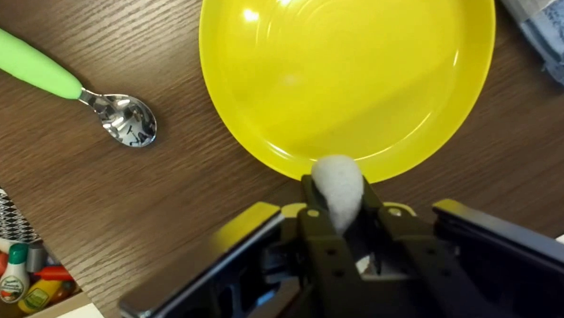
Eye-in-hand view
closer one (the point at (282, 246), the white ball at (339, 182)):
The point at (282, 246)
the point at (555, 238) vs the point at (315, 290) depth delta:
7.2 inches
camera range to the point at (298, 172):
9.1 inches
the point at (296, 14) range from camera:
8.8 inches
distance from camera to the point at (308, 162):
9.5 inches
the point at (196, 213) z distance from camera:
9.6 inches
